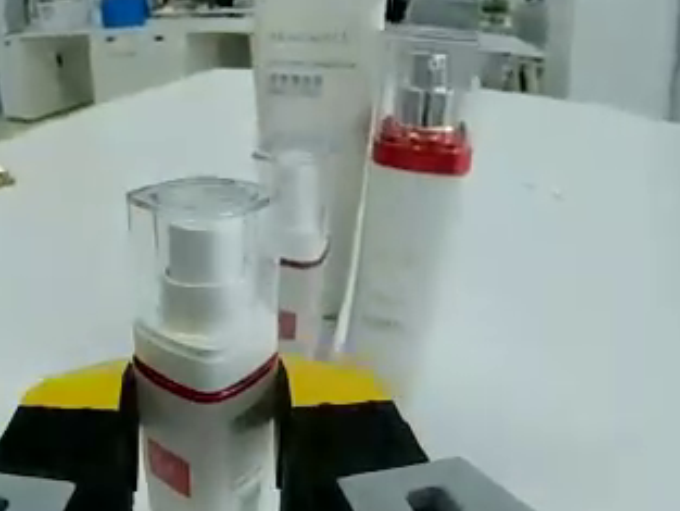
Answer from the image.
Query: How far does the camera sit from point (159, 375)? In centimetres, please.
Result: Roughly 9.1 centimetres
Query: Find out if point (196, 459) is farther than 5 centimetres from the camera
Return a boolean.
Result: True
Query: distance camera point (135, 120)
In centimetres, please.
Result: Roughly 60.2 centimetres
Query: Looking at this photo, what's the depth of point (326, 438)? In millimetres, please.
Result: Roughly 80 millimetres
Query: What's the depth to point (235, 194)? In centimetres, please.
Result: Roughly 9.2 centimetres
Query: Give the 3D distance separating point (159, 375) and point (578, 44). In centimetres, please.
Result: Roughly 269.5 centimetres
